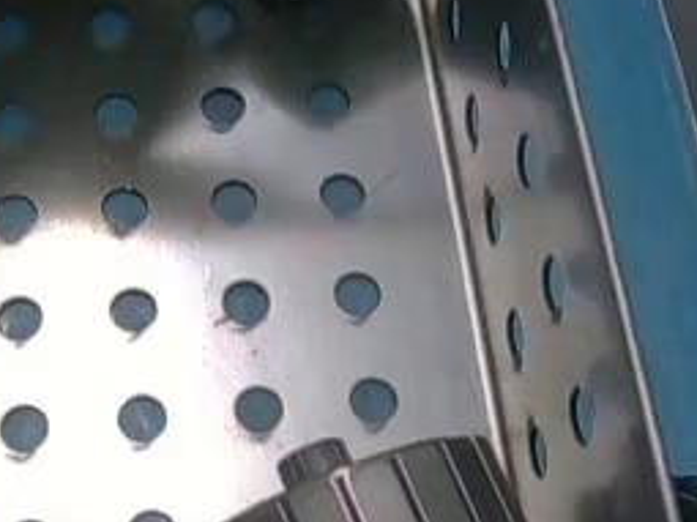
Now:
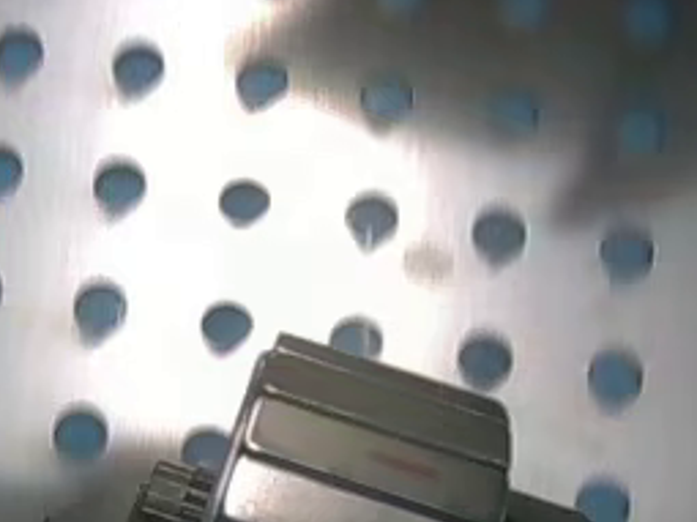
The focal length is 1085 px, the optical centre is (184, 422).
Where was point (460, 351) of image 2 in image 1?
[1, 427]
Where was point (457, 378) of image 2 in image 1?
[2, 451]
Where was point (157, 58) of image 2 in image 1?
out of view
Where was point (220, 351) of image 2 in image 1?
out of view
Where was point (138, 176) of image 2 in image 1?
out of view
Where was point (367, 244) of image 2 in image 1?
out of view
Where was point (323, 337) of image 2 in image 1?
out of view
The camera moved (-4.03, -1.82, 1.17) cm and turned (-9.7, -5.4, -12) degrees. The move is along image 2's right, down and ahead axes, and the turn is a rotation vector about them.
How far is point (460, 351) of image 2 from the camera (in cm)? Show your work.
In image 1: (1, 427)
Lens distortion: small
Corrected for the turn = (1, 427) rotated by (9.7, 5.4, 12) degrees = (124, 216)
Disparity in x = 124 - 460 = -336 px
Pixels from centre = 124 - 184 = -60 px
Depth = (focal length * move right - pixels from centre * move ahead) / disparity = (1085 * (-4.03) - (-60) * 1.17) / (-336) = (-4372.55 - (-70.2)) / (-336) = -4302.35 / (-336) = 12.8 cm
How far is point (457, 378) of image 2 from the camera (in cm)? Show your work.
In image 1: (2, 451)
Lens distortion: small
Corrected for the turn = (2, 451) rotated by (9.7, 5.4, 12) degrees = (121, 240)
Disparity in x = 121 - 457 = -336 px
Pixels from centre = 121 - 184 = -63 px
Depth = (focal length * move right - pixels from centre * move ahead) / disparity = (1085 * (-4.03) - (-63) * 1.17) / (-336) = (-4372.55 - (-73.71)) / (-336) = -4298.84 / (-336) = 12.8 cm
